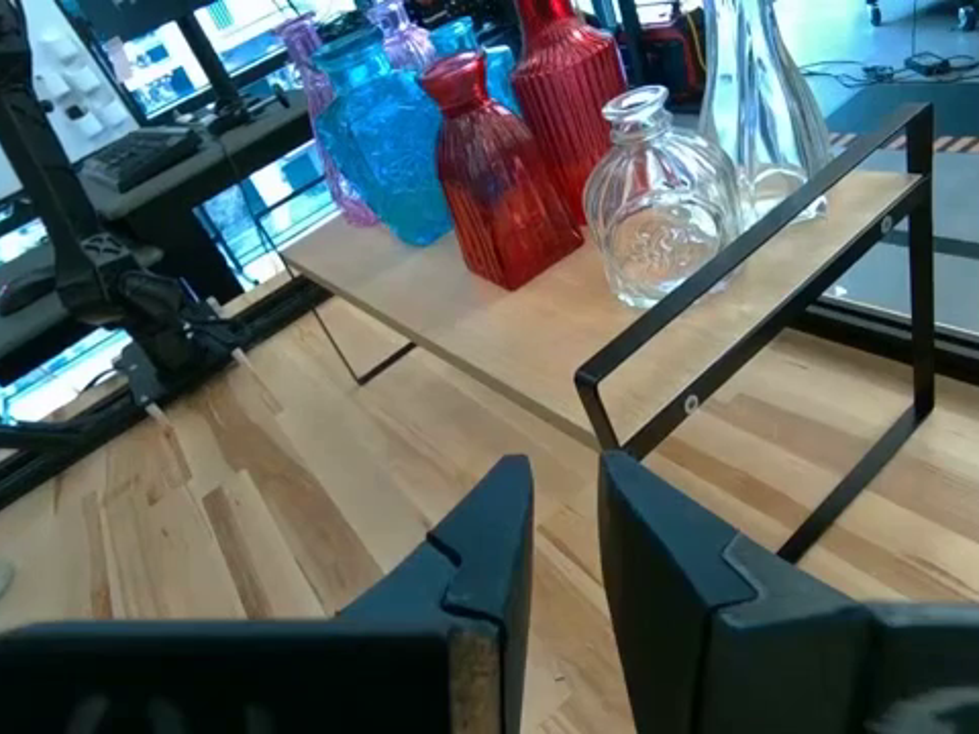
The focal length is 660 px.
The red vase at (517, 233) is roughly 2.1 in across.
From one end to the other, the red vase at (517, 233) is roughly 4.4 in.
In camera coordinates, the red vase at (517, 233) has a depth of 13.4 in.
